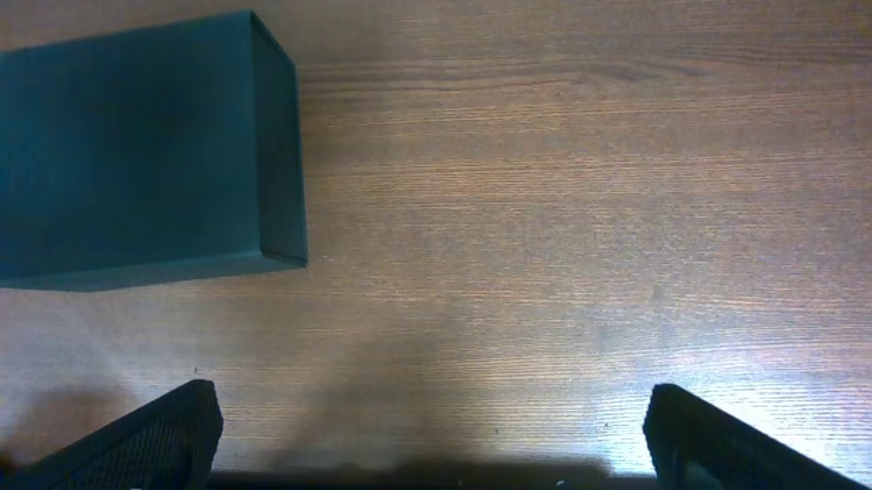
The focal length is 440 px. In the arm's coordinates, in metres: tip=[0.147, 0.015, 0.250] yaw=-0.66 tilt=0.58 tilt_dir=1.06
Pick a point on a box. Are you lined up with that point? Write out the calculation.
Box: at (153, 165)
Going straight down, the gripper lands at: (466, 333)
Offset right in the picture ≈ -0.219 m
Offset up in the picture ≈ 0.120 m
Picture right, in the arm's axes = (cos(yaw), sin(yaw)) = (cos(-0.66), sin(-0.66)) = (0.790, -0.613)
Picture up, in the arm's axes = (-sin(yaw), cos(yaw)) = (0.613, 0.790)
Move = offset right × picture right + offset up × picture up = -0.219 × (0.790, -0.613) + 0.120 × (0.613, 0.790) = (-0.099, 0.229) m
New position = tip + move = (0.147, 0.015) + (-0.099, 0.229) = (0.048, 0.244) m
Length of the move = √((-0.099)² + 0.229²) = 0.249 m
Lined up (within 0.02 m)? 0.249 ≥ 0.02, so no
